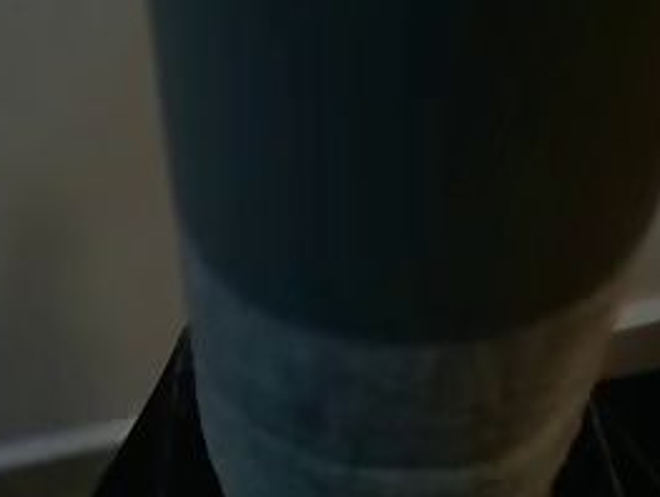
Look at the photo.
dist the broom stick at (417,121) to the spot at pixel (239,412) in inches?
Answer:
0.9
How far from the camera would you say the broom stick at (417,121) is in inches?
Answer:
1.9
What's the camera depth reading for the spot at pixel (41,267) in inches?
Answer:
20.9
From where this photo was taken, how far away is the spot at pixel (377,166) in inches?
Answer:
2.0
